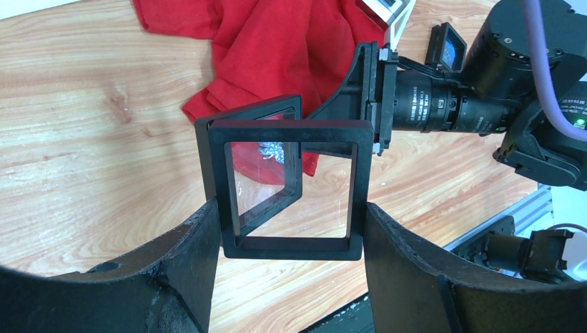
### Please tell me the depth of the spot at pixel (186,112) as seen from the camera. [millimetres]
295 mm

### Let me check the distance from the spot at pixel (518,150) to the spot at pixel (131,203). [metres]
0.333 m

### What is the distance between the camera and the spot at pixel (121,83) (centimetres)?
27.0 cm

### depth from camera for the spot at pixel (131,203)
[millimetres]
274 mm

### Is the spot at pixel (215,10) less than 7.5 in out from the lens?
no

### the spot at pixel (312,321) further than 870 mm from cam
no

